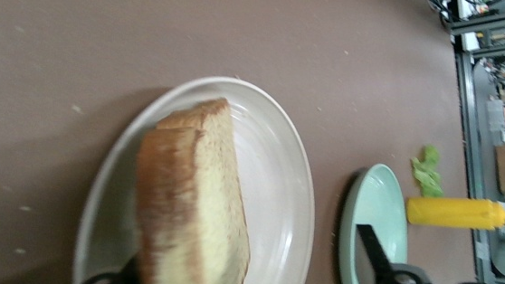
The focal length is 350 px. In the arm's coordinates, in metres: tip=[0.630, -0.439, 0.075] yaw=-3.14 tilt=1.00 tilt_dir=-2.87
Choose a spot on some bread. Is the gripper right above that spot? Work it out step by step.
Bread: at (193, 257)
Where the gripper would land: (243, 232)
Offset right in the image ≈ -0.058 m
Offset up in the image ≈ 0.007 m (measured in the arm's xy plane; from this camera angle, the point appears below the landing spot)
Image right, in the arm's axes = (cos(yaw), sin(yaw)) = (cos(-3.14), sin(-3.14)) = (-1.000, -0.002)
Image up, in the arm's axes = (-sin(yaw), cos(yaw)) = (0.002, -1.000)
Move = offset right * image right + offset up * image up = -0.058 * (-1.000, -0.002) + 0.007 * (0.002, -1.000) = (0.058, -0.007) m
New position = tip + move = (0.630, -0.439) + (0.058, -0.007) = (0.688, -0.446) m
Distance to move = sqrt(0.058^2 + (-0.007)^2) = 0.058 m
Lined up (within 0.02 m)? 0.058 >= 0.02, so no
